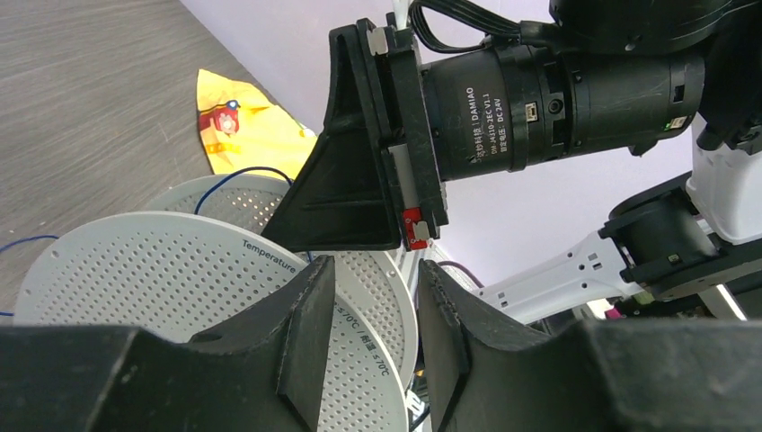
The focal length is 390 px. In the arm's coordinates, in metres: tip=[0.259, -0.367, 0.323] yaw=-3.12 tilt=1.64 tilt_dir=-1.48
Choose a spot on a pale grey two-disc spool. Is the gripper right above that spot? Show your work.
Pale grey two-disc spool: pixel (157, 270)
Going straight down, the gripper lands: below the picture
Error right in the picture: about -0.060 m
Error up in the picture: about 0.004 m
Picture right, in the arm's axes = (cos(yaw), sin(yaw)) = (cos(-3.12), sin(-3.12)) = (-1.000, -0.022)
Picture up, in the arm's axes = (-sin(yaw), cos(yaw)) = (0.022, -1.000)
Move = error right * picture right + error up * picture up = -0.060 * (-1.000, -0.022) + 0.004 * (0.022, -1.000) = (0.060, -0.003) m
New position = tip + move = (0.259, -0.367) + (0.060, -0.003) = (0.319, -0.370) m
Length of the move = sqrt(0.060^2 + (-0.003)^2) = 0.060 m
Lined up (within 0.02 m)? 0.060 >= 0.02, so no
